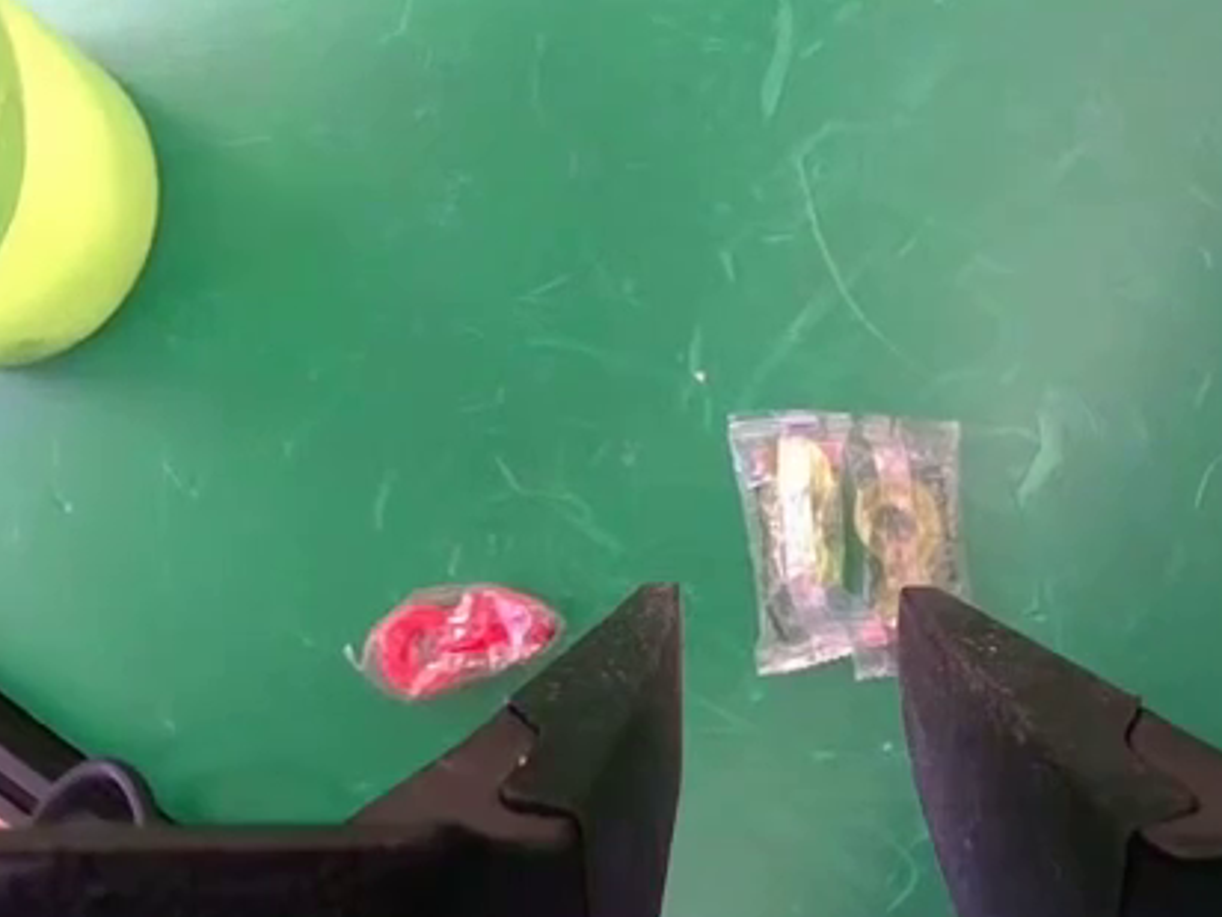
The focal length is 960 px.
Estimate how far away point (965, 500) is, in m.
0.285
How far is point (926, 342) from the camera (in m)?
0.286
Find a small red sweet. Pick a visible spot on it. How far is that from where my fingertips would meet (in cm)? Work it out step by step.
Where the fingertips would meet: pixel (794, 628), depth: about 11.0 cm
Small red sweet: pixel (455, 639), depth: about 28.5 cm
Ahead = object depth - fingertip depth = 28.5 - 11.0 = 17.5 cm
Right of the fingertips: about -8.5 cm
Down from the fingertips: about 3.4 cm
Distance = sqrt(ahead^2 + right^2 + down^2) = sqrt(17.5^2 + (-8.5)^2 + 3.4^2) = 19.7 cm
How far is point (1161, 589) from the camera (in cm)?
27.8
